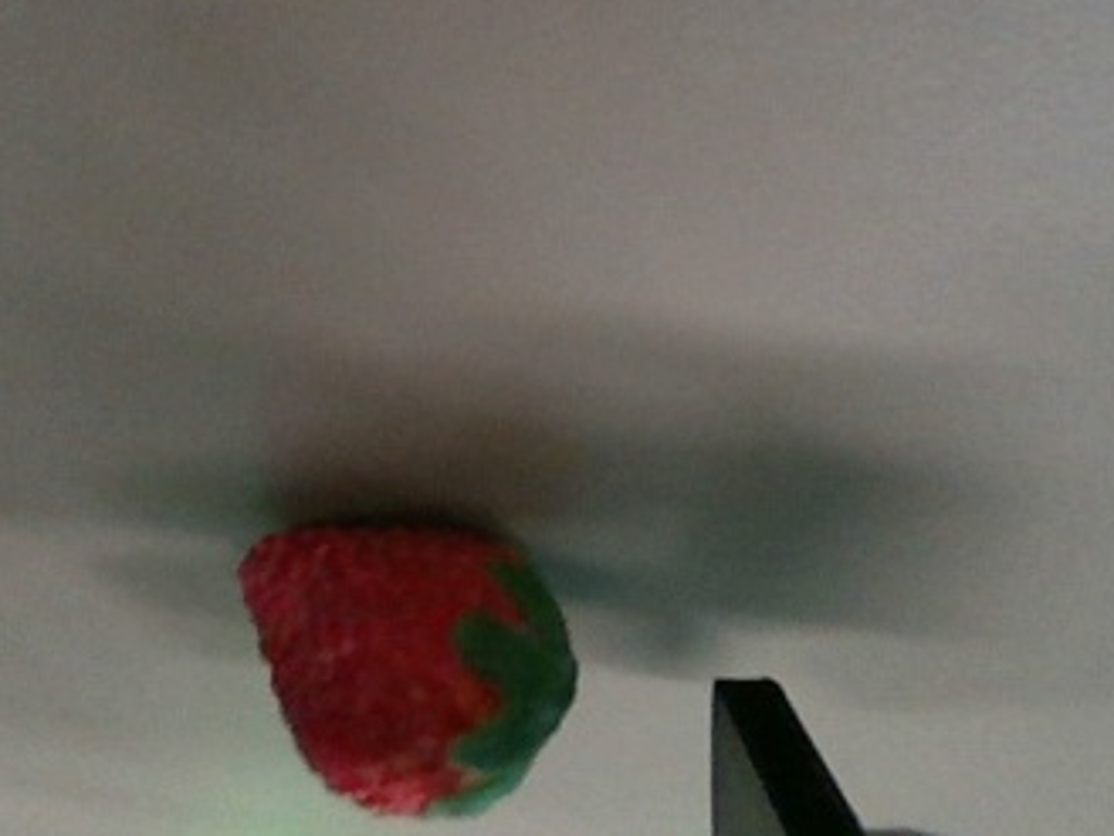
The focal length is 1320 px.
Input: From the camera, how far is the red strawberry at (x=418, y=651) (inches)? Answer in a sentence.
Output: The camera sees the red strawberry at (x=418, y=651) at a depth of 5.3 in.
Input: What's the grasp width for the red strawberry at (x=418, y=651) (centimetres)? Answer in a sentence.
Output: The true width of the red strawberry at (x=418, y=651) is 3.2 cm.
